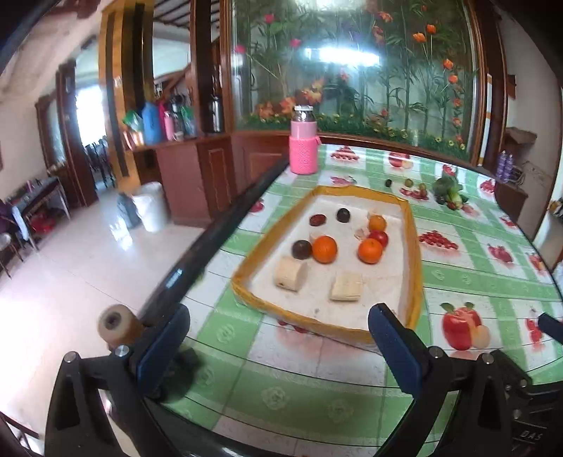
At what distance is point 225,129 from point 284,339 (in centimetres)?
155.6

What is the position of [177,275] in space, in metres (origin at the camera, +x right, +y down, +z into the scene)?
(-0.135, 0.044, 0.265)

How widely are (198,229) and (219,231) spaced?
1.510 metres

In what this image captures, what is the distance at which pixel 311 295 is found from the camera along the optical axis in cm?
24.1

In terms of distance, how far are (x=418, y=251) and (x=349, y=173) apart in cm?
40.7

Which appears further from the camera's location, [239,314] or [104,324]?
[239,314]

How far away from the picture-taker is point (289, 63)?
41.14 inches

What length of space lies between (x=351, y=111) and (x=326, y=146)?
2.606 feet

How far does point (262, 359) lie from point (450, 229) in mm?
429

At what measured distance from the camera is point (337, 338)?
7.11 inches

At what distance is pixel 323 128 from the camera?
4.103 ft

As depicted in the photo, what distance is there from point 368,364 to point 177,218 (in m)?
1.856

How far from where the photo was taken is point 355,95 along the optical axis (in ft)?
3.555

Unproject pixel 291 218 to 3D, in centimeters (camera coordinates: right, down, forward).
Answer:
(2.2, -3.7, 33.9)

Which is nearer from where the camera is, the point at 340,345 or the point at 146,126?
the point at 340,345

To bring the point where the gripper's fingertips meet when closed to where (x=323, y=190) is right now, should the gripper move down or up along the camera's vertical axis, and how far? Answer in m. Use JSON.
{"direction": "up", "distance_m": 0.138}

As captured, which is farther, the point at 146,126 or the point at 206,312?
the point at 146,126

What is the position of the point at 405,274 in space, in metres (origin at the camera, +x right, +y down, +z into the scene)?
(0.169, 0.042, 0.249)

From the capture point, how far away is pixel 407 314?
16.9cm

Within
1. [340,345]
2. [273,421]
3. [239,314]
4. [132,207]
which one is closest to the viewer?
[273,421]

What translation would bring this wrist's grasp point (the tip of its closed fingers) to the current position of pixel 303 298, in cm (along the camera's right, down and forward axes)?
(2.9, 2.9, 10.7)

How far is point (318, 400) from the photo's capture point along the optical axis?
0.147m

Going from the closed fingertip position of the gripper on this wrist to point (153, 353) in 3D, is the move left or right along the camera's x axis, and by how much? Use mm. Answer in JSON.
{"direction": "left", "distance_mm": 46}

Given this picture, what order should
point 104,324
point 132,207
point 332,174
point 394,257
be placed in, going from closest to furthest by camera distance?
point 104,324 < point 394,257 < point 332,174 < point 132,207

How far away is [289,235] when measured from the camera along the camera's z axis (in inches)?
13.12

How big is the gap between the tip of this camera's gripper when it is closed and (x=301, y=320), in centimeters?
5.6

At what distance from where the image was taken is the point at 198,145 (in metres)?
1.294
